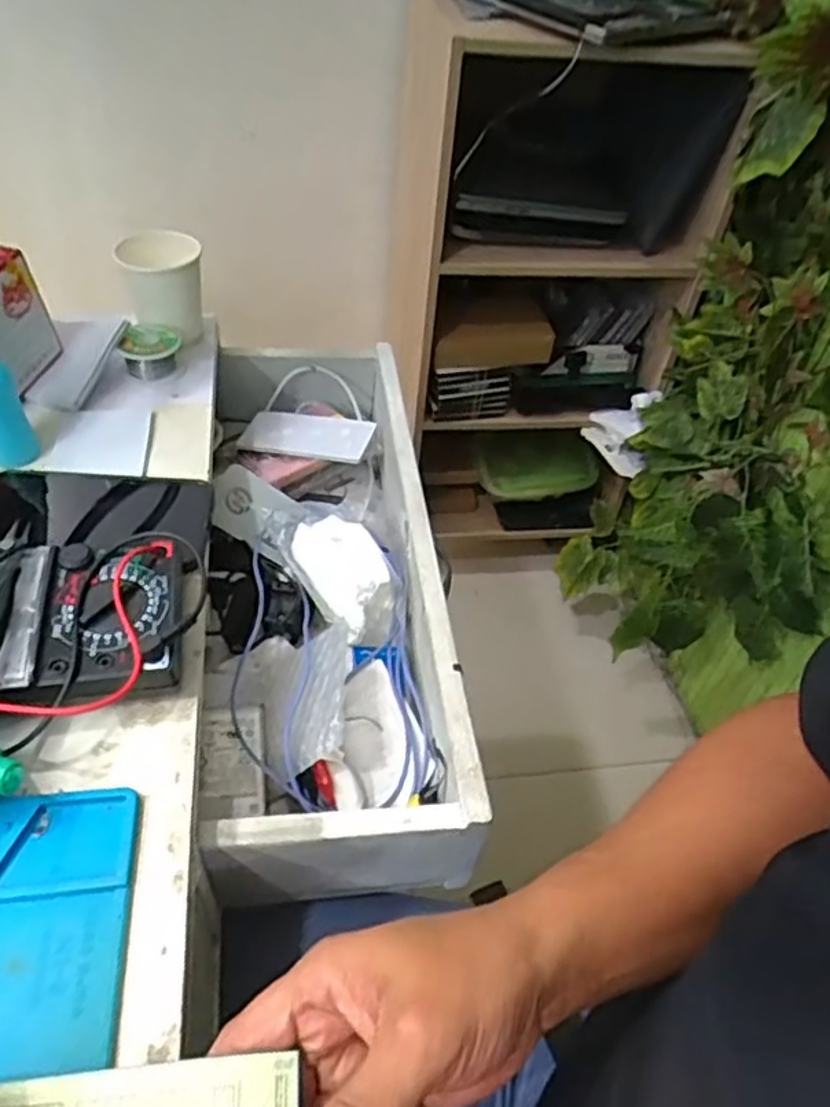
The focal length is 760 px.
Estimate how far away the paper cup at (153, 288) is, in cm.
65.7
